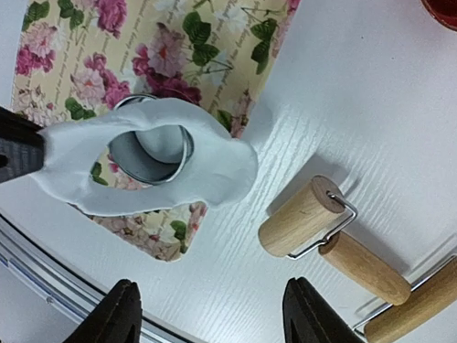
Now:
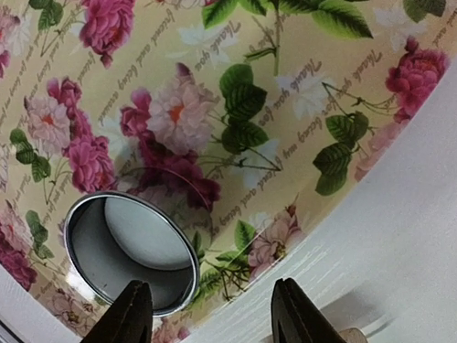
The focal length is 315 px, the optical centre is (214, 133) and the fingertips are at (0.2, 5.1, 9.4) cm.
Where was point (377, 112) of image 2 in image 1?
[279, 14]
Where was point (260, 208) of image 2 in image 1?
[228, 97]
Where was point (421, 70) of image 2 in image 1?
out of view
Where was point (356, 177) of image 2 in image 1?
[273, 55]
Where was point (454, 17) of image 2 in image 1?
out of view
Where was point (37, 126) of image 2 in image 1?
[82, 90]
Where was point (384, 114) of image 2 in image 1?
[283, 14]
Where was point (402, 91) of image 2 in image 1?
out of view
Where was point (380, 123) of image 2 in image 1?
[280, 19]
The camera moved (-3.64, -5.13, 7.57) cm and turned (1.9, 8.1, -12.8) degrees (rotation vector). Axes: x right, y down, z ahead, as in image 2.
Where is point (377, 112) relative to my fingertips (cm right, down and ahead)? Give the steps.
In image 1: (279, 14)
Lens distortion: significant, but it mostly cancels in the depth
Corrected for the turn = (279, 14) rotated by (-1.9, -8.1, 12.8) degrees = (256, 40)
Shift in x = 256 - 377 = -121 px
Pixels from centre = 256 - 214 = 42 px
Depth = (focal length * move right - pixels from centre * move ahead) / shift = (315 * (-3.64) - 42 * 7.57) / (-121) = (-1146.6 - 317.94) / (-121) = -1464.54 / (-121) = 12.1 cm
Right of the camera ≈ 6.9 cm
Down from the camera ≈ -0.9 cm
Offset = (right, down, depth) - fingertips = (6.9, -0.9, 12.1) - (0.2, 5.1, 9.4) = (6.7, -6.0, 2.7) cm
Between the fingers? no
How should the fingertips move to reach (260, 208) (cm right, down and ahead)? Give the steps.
In image 1: (228, 97)
Lens distortion: small
Corrected for the turn = (228, 97) rotated by (-1.9, -8.1, 12.8) degrees = (190, 106)
Shift in y = 106 - 208 = -102 px
Pixels from centre = 106 - 133 = -27 px
Depth = (focal length * move down - pixels from centre * move ahead) / shift = (315 * (-5.13) - (-27) * 7.57) / (-102) = (-1615.95 - (-204.39)) / (-102) = -1411.56 / (-102) = 13.8 cm
Right of the camera = (x - centre x) * depth / focal length = (260 - 214) * 13.8 / 315 = 2.0 cm
Down from the camera = (y - centre y) * depth / focal length = (208 - 133) * 13.8 / 315 = 3.3 cm
Offset = (right, down, depth) - fingertips = (2.0, 3.3, 13.8) - (0.2, 5.1, 9.4) = (1.8, -1.8, 4.4) cm
Between the fingers? no
